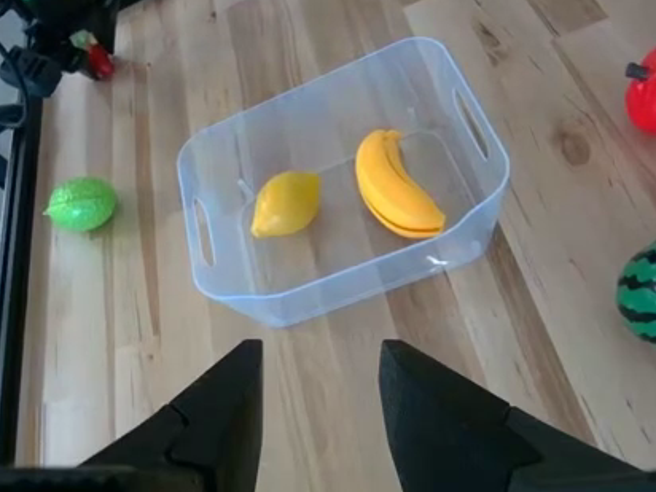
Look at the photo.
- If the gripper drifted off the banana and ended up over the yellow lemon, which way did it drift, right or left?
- left
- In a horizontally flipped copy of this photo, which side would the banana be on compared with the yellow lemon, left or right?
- left
